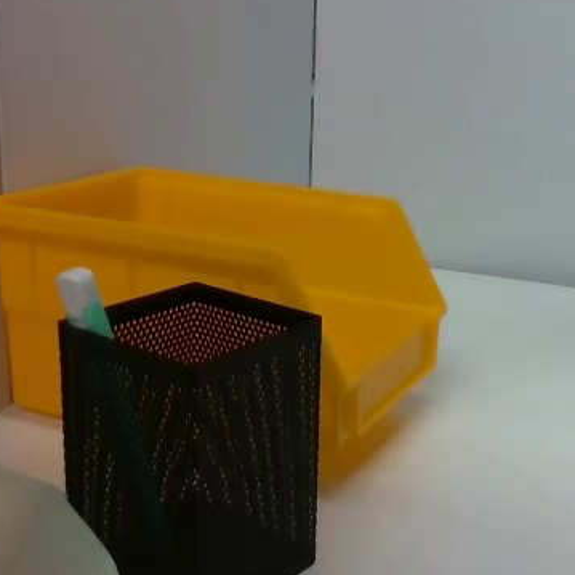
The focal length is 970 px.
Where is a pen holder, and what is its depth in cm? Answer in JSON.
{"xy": [196, 476], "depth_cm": 33.8}
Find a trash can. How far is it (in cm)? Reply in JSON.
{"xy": [228, 261], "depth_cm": 45.6}
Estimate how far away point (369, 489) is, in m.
0.48
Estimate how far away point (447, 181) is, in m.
0.88
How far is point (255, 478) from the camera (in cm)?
36.5
